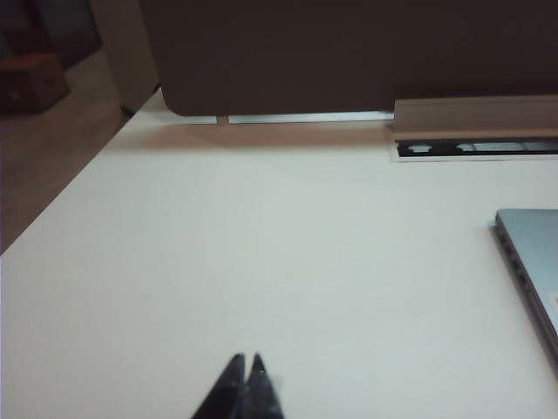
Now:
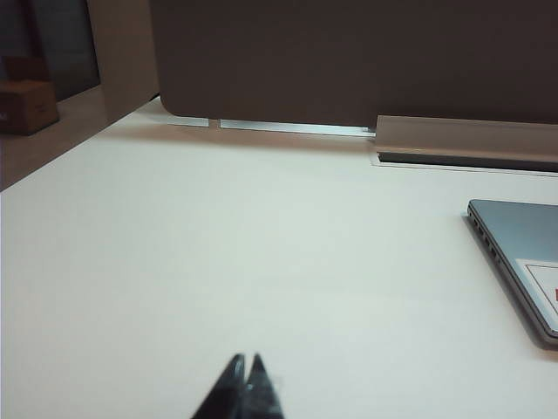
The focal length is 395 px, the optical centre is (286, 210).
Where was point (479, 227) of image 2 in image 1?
[508, 245]
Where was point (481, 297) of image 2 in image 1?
[511, 340]
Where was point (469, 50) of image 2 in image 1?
[494, 19]
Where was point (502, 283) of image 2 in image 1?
[533, 319]
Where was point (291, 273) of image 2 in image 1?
[313, 323]
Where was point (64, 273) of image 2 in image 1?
[91, 339]
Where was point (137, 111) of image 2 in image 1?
[143, 109]
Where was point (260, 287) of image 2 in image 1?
[282, 344]
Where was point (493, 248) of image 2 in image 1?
[522, 274]
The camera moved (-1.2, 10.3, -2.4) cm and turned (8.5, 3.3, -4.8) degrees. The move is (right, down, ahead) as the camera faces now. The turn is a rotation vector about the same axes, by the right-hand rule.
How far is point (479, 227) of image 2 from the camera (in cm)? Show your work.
In image 1: (508, 245)
Lens distortion: small
Without the rotation = (508, 245) rotated by (-8.5, -3.3, 4.8) degrees = (478, 321)
Parallax in y = 321 - 227 = 94 px
Pixels from centre = 321 - 210 = 111 px
Depth = (focal length * move down - pixels from centre * move ahead) / parallax = (395 * 10.3 - 111 * (-2.4)) / 94 = (4068.5 - (-266.4)) / 94 = 4334.9 / 94 = 46.1 cm
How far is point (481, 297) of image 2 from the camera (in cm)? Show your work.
In image 1: (511, 340)
Lens distortion: small
Without the rotation = (511, 340) rotated by (-8.5, -3.3, 4.8) degrees = (481, 422)
Parallax in y = 422 - 297 = 125 px
Pixels from centre = 422 - 210 = 212 px
Depth = (focal length * move down - pixels from centre * move ahead) / parallax = (395 * 10.3 - 212 * (-2.4)) / 125 = (4068.5 - (-508.8)) / 125 = 4577.3 / 125 = 36.6 cm
